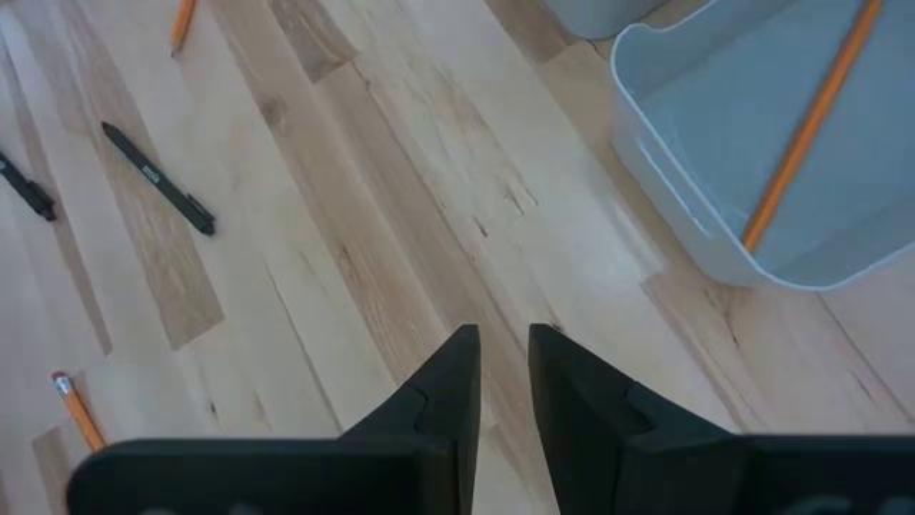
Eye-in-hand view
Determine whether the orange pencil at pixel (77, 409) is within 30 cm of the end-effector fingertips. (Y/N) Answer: N
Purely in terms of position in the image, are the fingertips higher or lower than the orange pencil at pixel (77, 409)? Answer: The fingertips are higher in the image.
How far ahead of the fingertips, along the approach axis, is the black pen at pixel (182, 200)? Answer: Something like 23.1 cm.
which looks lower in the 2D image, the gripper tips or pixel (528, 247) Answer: In the 2D image, the gripper tips appear lower than pixel (528, 247).
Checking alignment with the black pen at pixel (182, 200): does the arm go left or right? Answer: I'd say left.
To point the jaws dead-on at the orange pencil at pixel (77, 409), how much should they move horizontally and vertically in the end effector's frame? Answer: Move the gripper 28.3 cm to the left and 16.0 cm down.
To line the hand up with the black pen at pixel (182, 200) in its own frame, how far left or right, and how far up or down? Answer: Aligning the claw with the black pen at pixel (182, 200) in gripper coordinates takes 21.0 cm to the left and 2.1 cm down.
